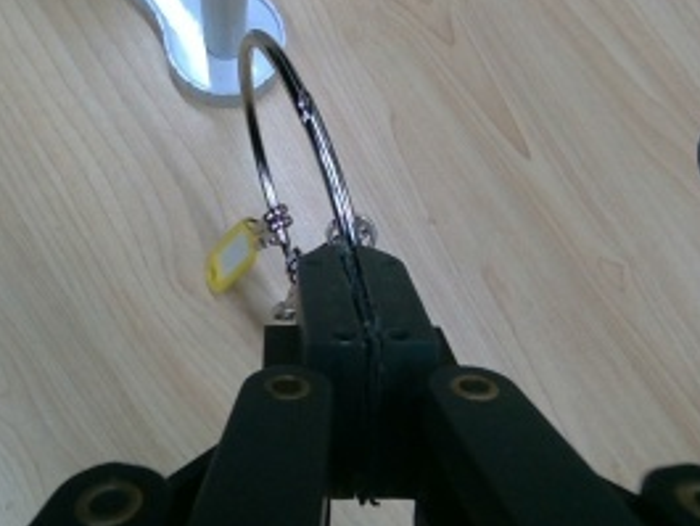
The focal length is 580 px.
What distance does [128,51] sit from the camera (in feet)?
0.889

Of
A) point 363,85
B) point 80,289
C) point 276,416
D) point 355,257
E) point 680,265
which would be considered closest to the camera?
point 276,416

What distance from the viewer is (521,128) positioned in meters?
0.307

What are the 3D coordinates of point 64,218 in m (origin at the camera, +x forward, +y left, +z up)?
(0.258, 0.134, 0.021)

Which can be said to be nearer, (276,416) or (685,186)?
(276,416)

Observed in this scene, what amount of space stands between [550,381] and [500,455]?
0.252 metres

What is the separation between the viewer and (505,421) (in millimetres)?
69

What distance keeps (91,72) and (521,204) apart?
22.5 centimetres

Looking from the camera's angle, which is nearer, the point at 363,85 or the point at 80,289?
the point at 80,289

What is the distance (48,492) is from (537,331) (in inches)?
9.60

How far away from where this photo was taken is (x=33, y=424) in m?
0.247

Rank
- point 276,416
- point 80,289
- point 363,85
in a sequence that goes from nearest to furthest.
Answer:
point 276,416
point 80,289
point 363,85

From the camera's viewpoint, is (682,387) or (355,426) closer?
(355,426)

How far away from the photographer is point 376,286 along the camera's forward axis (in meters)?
0.102

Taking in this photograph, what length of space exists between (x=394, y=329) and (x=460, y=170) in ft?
0.737

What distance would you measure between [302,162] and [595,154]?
0.156 m

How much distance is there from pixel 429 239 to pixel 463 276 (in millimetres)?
25

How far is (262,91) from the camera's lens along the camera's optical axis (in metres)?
0.278

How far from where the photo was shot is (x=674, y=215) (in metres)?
0.320

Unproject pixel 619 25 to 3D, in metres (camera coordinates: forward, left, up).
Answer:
(0.324, -0.146, 0.130)

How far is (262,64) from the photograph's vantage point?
27.0cm

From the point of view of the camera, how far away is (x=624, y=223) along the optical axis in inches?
12.34

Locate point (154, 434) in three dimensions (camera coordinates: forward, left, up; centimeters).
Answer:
(25.7, 9.0, -7.9)
